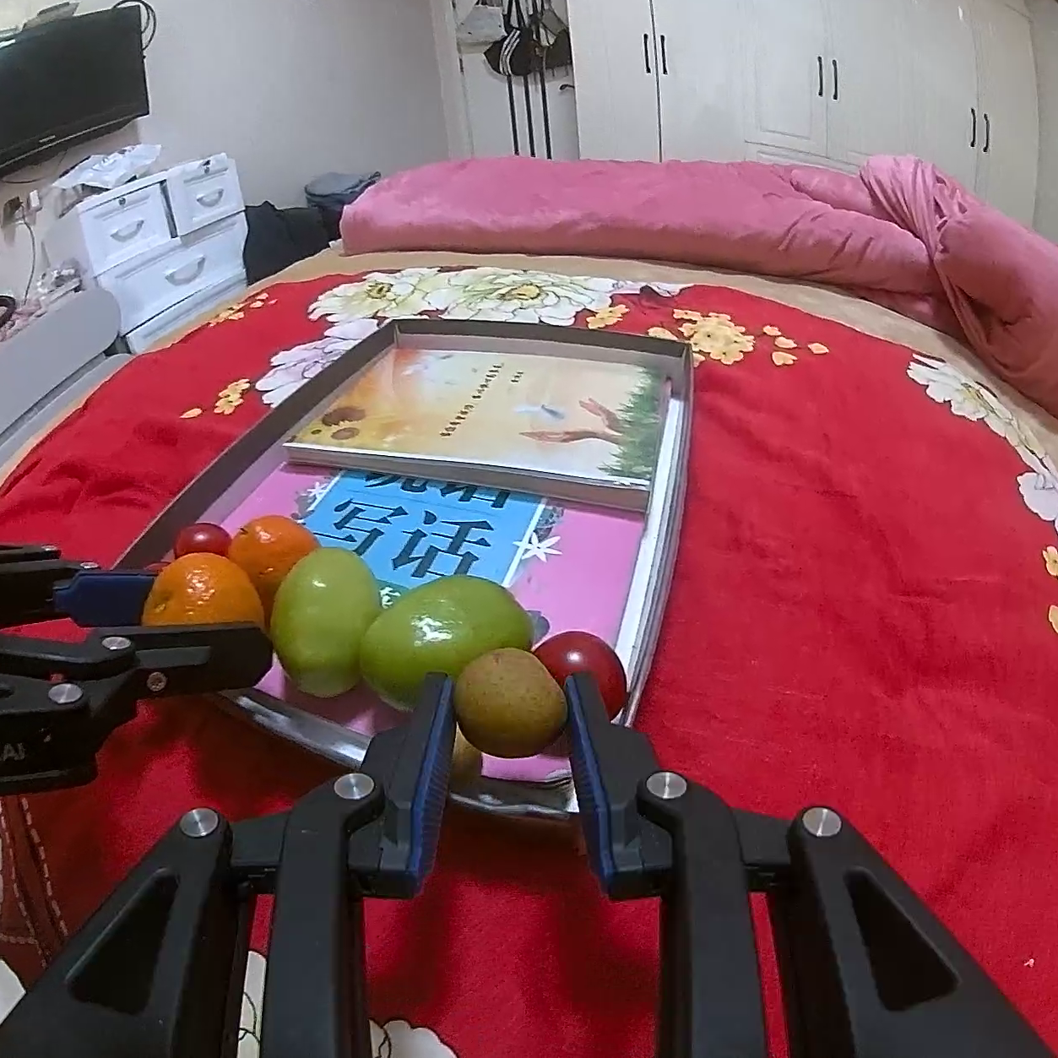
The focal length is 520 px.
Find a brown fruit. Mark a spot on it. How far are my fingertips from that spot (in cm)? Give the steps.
Where the fingertips would meet: pixel (517, 695), depth ~ 12.9 cm
Brown fruit: pixel (507, 699), depth ~ 10.9 cm
Ahead = object depth - fingertip depth = 10.9 - 12.9 = -2.0 cm
Right of the fingertips ~ -0.2 cm
Down from the fingertips ~ -0.5 cm
Total distance = sqrt(ahead**2 + right**2 + down**2) = sqrt((-2.0)**2 + (-0.2)**2 + (-0.5)**2) = 2.1 cm
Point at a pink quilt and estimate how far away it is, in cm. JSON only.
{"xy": [896, 234], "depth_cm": 45.2}
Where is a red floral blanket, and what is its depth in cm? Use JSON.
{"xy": [905, 634], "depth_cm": 16.8}
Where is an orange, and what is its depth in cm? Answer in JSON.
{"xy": [202, 588], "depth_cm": 12.9}
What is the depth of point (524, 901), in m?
0.123
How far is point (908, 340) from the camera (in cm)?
40.6
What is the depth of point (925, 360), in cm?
32.5
